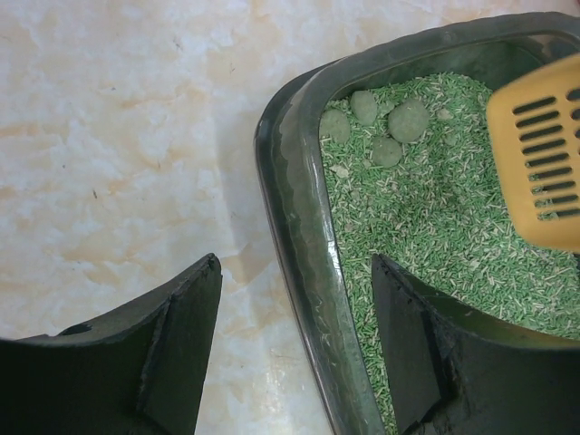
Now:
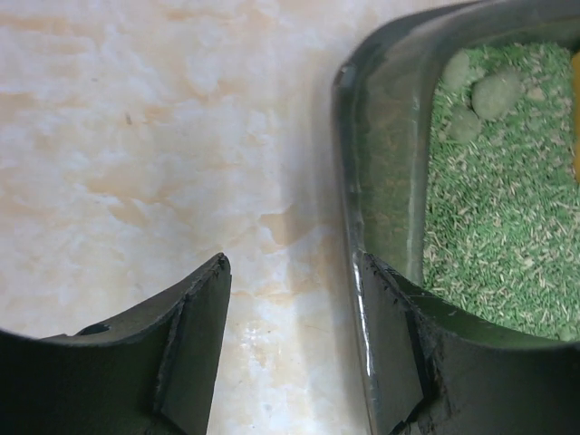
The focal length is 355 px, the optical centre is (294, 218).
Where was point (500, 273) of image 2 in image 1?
[450, 278]
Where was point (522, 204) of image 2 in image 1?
[454, 211]
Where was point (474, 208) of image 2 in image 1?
[409, 222]
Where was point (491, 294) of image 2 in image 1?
hidden
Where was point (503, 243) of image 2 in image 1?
[446, 249]
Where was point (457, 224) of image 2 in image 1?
[395, 238]
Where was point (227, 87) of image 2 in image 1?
[176, 154]
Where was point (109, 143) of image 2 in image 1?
[79, 217]
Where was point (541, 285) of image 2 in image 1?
[491, 283]
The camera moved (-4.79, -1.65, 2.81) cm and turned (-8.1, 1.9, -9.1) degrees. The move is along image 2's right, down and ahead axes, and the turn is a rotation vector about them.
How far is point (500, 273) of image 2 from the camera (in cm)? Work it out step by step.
Same point in image 1: (450, 278)
Lens distortion: small
With the camera's turn undone = (450, 278) rotated by (8.1, -1.9, 9.1) degrees = (426, 249)
Disparity in x = 426 - 500 = -74 px
Pixels from centre = 426 - 294 = 132 px
Depth = (focal length * move right - pixels from centre * move ahead) / disparity = (355 * (-4.79) - 132 * 2.81) / (-74) = (-1700.45 - 370.92) / (-74) = -2071.37 / (-74) = 28.0 cm
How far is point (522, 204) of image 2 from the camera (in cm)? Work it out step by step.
Same point in image 1: (454, 211)
Lens distortion: small
With the camera's turn undone = (454, 211) rotated by (8.1, -1.9, 9.1) degrees = (444, 185)
Disparity in x = 444 - 522 = -78 px
Pixels from centre = 444 - 294 = 150 px
Depth = (focal length * move right - pixels from centre * move ahead) / disparity = (355 * (-4.79) - 150 * 2.81) / (-78) = (-1700.45 - 421.5) / (-78) = -2121.95 / (-78) = 27.2 cm
